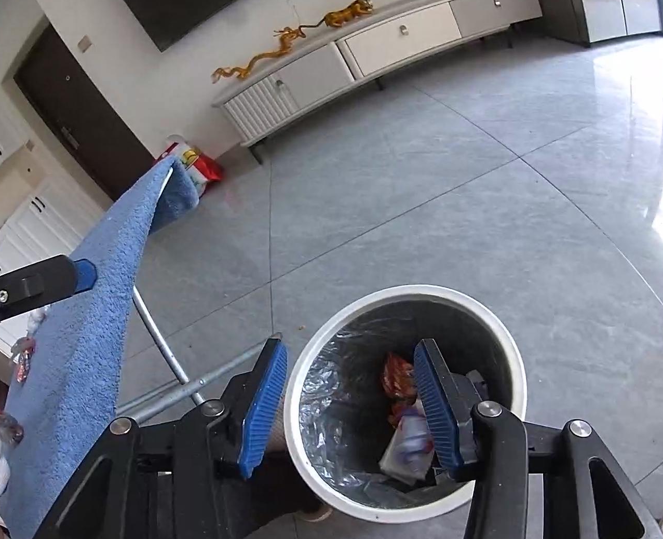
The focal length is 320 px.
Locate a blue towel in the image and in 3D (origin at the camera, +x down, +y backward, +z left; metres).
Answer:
(83, 316), at (0.047, -0.244, 0.246)

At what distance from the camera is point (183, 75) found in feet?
4.42

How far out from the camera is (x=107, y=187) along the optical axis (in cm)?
229.6

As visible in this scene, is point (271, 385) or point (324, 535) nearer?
point (271, 385)

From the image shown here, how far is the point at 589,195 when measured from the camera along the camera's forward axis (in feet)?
1.75

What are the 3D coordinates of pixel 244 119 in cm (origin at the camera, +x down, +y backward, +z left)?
(-69.8, -135.0, 41.7)

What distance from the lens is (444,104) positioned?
1.07 meters

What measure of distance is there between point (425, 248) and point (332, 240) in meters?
0.28

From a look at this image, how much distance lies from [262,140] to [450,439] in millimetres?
1669

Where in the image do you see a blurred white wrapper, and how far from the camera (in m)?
(407, 440), 0.307 m

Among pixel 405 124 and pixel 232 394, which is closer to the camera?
pixel 232 394

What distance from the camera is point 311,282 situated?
31.56 inches

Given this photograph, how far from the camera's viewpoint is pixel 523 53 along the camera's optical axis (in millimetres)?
1089

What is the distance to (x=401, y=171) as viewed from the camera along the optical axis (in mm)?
918

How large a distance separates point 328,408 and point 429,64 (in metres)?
1.73

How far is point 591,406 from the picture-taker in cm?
32.6

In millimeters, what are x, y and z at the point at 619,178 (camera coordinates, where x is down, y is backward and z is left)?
(-215, -507, -680)

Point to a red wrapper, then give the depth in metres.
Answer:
(397,372), 0.386 metres

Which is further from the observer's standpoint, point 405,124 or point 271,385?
point 405,124

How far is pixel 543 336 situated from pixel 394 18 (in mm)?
1396
